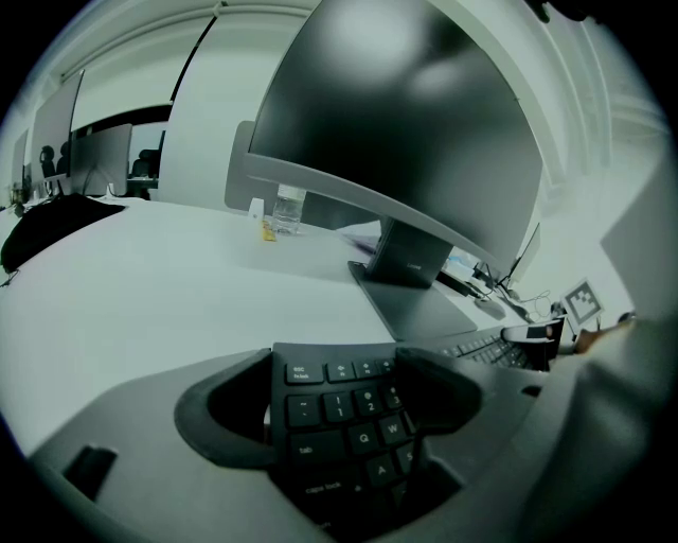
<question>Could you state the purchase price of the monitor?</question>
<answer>The photo cannot show its price.</answer>
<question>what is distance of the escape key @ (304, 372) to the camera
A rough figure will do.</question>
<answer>0.08 m</answer>
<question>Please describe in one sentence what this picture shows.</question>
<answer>The picture is a wide-angle view of an office desk, with a dark gripper in the foreground and various pieces of desk equipment around it.</answer>
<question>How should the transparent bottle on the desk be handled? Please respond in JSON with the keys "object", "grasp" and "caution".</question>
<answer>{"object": "transparent bottle", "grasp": "hold it gently around the body and keep it upright", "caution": "avoid squeezing it hard or tipping it near electronics"}</answer>
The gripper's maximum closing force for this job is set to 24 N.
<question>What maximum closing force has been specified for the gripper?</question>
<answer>24 N.</answer>
